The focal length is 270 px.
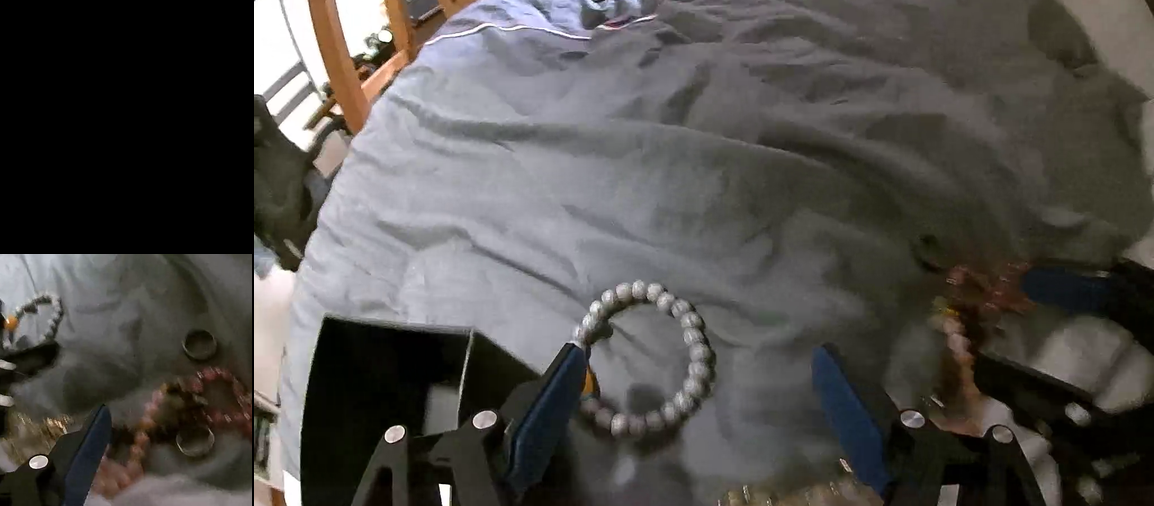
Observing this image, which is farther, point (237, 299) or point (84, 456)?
point (237, 299)

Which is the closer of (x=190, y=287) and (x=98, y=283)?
(x=190, y=287)

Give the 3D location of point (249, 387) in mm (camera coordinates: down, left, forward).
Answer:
(5, -68, 138)

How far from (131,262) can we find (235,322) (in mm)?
103

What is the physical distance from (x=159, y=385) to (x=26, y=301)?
0.559ft

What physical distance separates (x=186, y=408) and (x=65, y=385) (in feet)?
0.272

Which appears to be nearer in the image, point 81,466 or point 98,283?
point 81,466

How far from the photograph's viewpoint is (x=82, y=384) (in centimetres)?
17.6

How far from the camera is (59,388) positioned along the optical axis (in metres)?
0.180

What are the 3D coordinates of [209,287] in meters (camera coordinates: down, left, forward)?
(-0.059, -0.053, 0.159)

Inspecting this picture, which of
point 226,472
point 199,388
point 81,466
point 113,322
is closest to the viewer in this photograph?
point 81,466

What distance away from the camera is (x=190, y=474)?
0.429ft

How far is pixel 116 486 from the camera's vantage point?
0.457 feet

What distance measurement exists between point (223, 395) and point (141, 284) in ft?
0.343

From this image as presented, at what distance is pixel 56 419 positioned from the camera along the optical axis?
0.172 m

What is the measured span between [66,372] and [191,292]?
0.100 meters

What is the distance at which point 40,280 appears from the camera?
0.251 m

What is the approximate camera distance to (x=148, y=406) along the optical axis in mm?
145

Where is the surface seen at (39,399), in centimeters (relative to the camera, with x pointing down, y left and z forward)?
(1.4, 6.1, 18.1)

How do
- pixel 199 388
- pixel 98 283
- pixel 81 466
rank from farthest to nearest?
1. pixel 98 283
2. pixel 199 388
3. pixel 81 466

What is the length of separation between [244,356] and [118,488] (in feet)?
0.337

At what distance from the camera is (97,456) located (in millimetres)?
103

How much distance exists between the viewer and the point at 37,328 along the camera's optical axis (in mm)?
222
